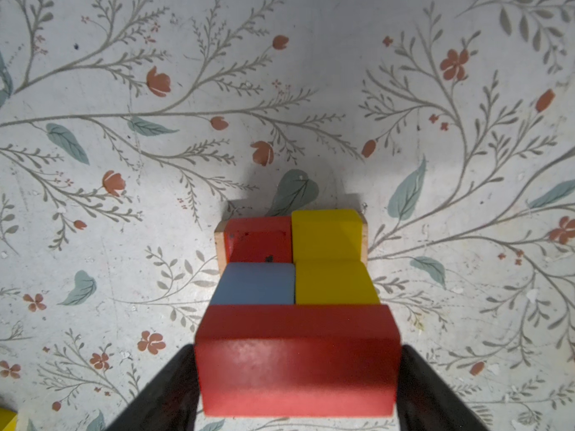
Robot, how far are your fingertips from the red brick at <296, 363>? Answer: around 0.014 m
